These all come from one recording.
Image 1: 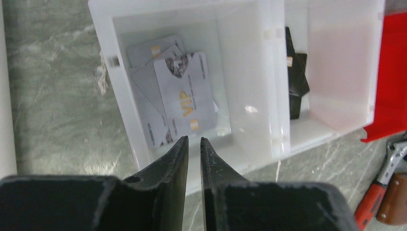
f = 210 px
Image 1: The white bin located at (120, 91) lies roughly 6.0 centimetres from the fingertips.
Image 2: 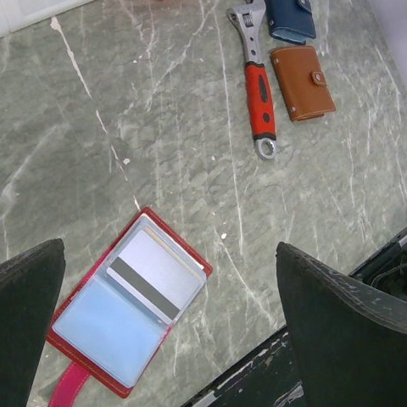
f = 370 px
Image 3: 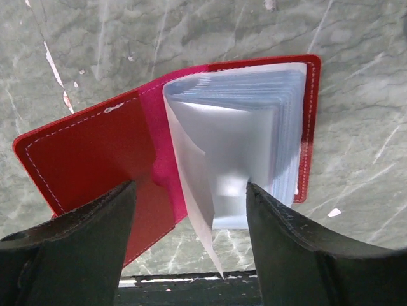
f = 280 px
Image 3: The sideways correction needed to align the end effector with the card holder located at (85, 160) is 4.6 centimetres left.
